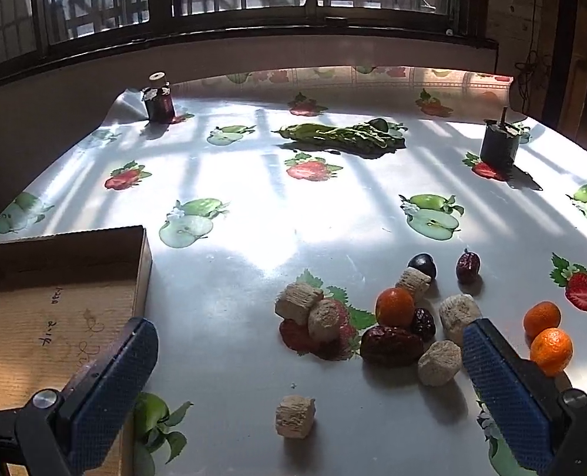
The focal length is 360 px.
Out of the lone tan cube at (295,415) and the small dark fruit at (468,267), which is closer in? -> lone tan cube
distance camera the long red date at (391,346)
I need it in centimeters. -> 22.7
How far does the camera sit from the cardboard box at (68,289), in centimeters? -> 29.5
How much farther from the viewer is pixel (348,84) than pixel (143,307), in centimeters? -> 40.2
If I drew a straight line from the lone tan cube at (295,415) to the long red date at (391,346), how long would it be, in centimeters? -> 8.0
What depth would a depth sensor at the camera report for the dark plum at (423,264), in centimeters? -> 29.2
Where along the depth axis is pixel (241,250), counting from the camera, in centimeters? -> 34.4
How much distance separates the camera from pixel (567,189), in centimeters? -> 41.7
